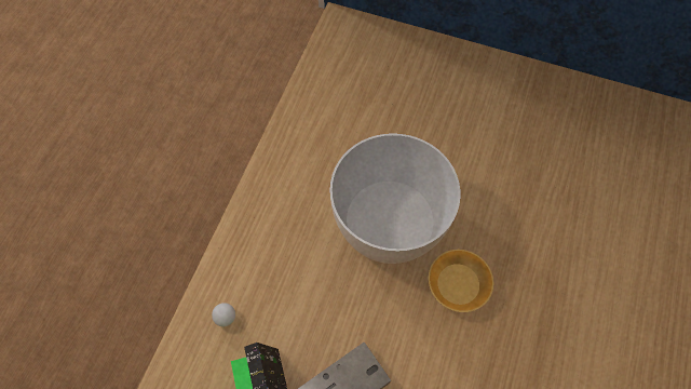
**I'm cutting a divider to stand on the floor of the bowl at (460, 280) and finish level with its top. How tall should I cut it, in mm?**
25

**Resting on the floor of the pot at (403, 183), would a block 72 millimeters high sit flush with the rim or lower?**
Yes.

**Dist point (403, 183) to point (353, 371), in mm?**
392

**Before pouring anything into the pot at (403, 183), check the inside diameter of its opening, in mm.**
224

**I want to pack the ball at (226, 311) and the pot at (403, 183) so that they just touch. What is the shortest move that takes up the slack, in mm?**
241

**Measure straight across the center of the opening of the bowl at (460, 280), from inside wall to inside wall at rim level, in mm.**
116

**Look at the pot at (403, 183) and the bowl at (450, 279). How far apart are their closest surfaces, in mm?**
21

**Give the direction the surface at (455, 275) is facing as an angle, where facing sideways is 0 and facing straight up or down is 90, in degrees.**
90

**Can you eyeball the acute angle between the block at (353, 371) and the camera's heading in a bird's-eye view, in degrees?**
56

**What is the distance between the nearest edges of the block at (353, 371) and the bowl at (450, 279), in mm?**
153

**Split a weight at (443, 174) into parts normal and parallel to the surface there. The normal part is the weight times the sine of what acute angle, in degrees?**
5

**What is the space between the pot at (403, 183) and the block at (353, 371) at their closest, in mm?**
146

